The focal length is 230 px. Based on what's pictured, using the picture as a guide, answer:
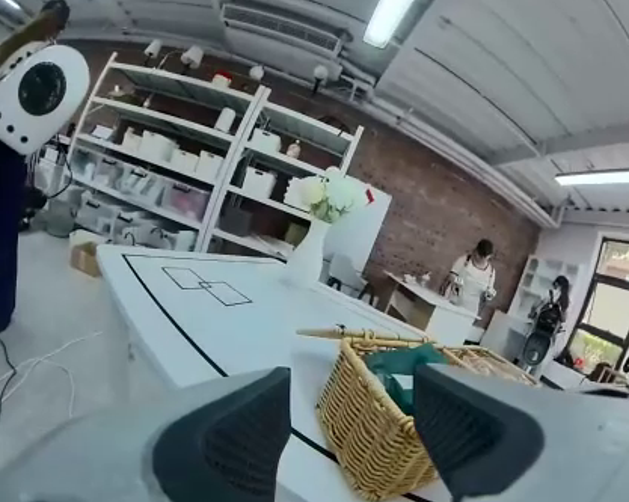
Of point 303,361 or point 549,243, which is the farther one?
point 549,243

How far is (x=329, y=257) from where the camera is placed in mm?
2180

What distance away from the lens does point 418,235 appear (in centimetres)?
284.5

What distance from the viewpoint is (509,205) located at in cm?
291.1

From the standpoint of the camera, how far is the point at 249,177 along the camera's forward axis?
205.3 centimetres

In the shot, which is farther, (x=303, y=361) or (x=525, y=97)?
(x=525, y=97)

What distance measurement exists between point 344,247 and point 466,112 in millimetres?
2219

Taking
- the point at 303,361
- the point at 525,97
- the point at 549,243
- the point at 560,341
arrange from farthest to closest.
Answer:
the point at 549,243 → the point at 560,341 → the point at 525,97 → the point at 303,361

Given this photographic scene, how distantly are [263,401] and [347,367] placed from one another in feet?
0.46

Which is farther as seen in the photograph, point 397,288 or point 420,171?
point 420,171

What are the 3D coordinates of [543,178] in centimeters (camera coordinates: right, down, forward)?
(330.3, -112.6, 225.3)

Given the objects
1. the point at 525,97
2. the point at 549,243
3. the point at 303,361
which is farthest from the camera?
the point at 549,243

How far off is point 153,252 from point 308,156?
2.41 meters

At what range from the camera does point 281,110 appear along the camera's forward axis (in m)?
1.97

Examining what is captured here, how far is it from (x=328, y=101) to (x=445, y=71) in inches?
55.84

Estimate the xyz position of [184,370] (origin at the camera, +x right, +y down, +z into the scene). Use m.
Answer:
(-0.145, 0.127, 0.222)

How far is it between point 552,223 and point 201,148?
17.421 feet

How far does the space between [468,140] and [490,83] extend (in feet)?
4.04

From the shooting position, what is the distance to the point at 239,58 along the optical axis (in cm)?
232.9

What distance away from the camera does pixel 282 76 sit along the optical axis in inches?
95.21

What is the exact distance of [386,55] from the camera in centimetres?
187.0

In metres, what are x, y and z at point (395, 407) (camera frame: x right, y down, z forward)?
(0.054, 0.111, 0.133)

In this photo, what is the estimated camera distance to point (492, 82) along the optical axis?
4.844 ft
